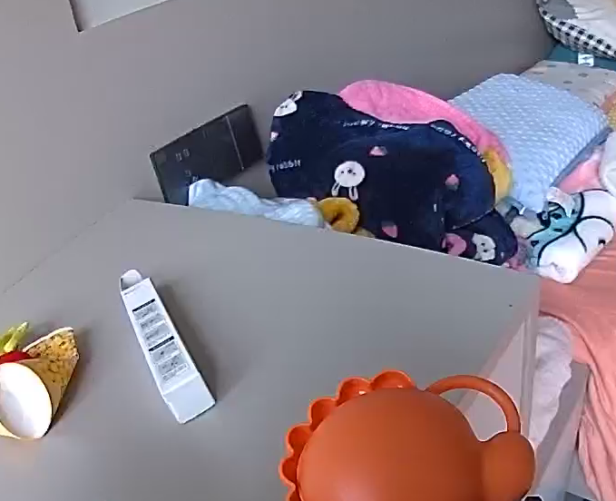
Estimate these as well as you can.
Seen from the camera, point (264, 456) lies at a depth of 28 cm.
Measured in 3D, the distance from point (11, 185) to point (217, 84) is 31 cm.
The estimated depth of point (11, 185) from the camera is 54 cm.
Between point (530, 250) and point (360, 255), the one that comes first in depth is point (360, 255).
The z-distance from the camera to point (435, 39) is 114 cm.
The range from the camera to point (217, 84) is 74 cm.
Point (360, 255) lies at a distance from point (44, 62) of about 41 cm.
